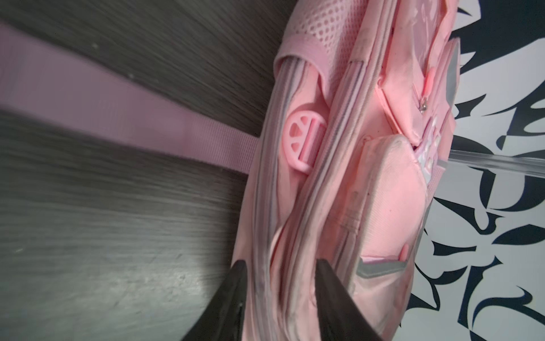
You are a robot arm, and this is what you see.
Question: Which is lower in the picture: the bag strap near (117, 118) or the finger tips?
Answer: the finger tips

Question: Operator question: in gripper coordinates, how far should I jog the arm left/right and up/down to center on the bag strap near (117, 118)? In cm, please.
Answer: left: 7.6 and up: 6.5

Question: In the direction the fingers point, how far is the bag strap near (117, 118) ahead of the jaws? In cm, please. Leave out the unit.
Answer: 3.1

